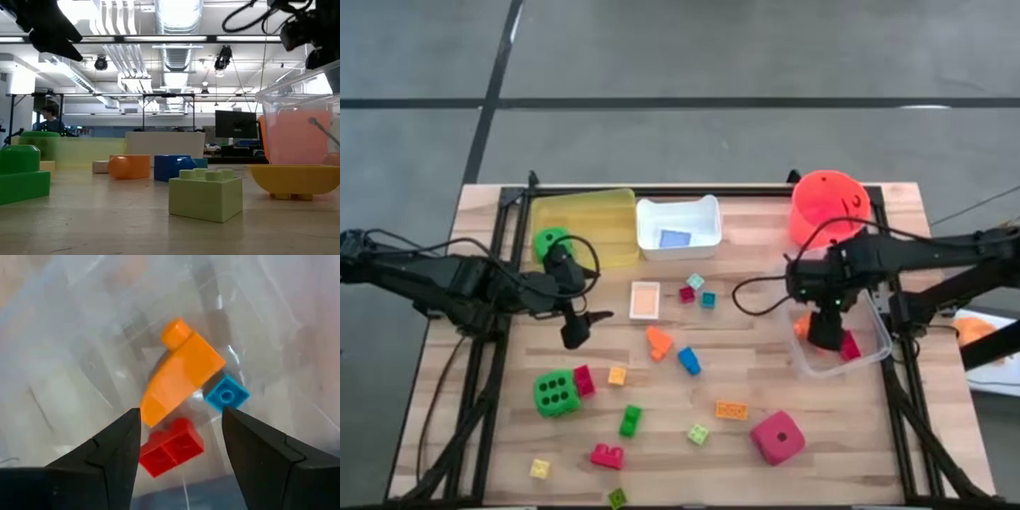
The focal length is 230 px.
Judging by the wrist camera, the tool tip reaches alignment with the red brick @ (169, 448) by moving down.
The gripper's remaining advance to be level with the small blue brick @ (226, 394) is 4.3 inches.
Compared with the jaws, the small blue brick @ (226, 394) is off to the right.
